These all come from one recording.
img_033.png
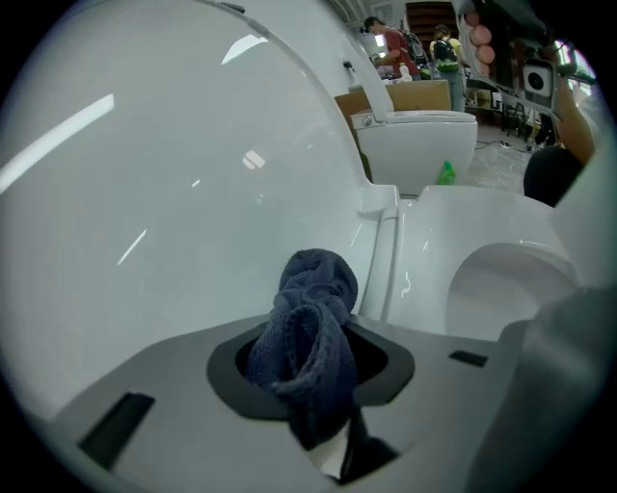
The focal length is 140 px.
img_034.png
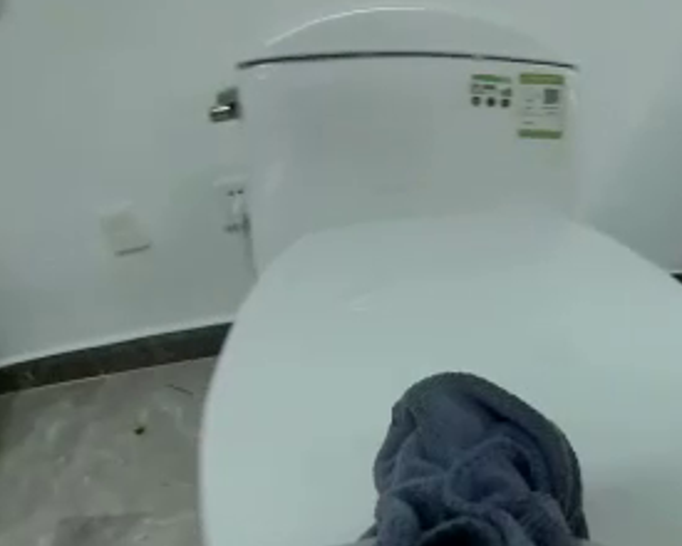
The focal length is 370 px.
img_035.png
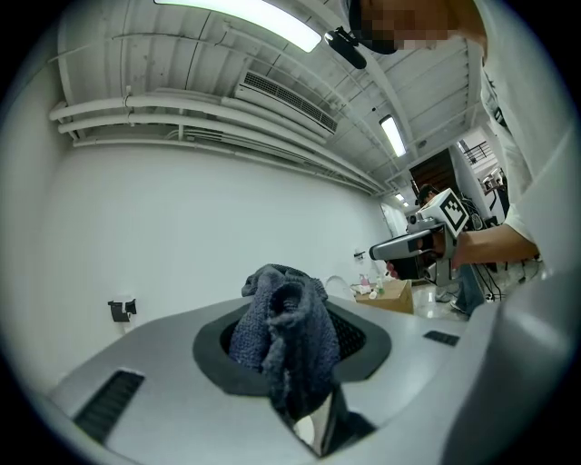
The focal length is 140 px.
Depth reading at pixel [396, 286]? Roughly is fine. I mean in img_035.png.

1.19 m

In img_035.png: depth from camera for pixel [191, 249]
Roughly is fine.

0.92 m

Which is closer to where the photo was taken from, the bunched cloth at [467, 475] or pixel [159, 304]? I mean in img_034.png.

the bunched cloth at [467, 475]

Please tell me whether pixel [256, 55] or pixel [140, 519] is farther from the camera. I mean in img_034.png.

pixel [140, 519]

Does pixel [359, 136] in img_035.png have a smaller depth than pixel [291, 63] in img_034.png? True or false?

false

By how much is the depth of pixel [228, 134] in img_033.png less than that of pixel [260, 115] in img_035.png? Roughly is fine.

1.01 m

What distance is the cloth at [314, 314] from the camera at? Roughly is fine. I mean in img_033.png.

0.08 m

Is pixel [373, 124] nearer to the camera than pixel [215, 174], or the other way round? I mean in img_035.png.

pixel [215, 174]

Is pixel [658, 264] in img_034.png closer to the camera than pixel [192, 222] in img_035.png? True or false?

true

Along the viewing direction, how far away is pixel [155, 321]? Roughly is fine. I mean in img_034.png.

0.91 m

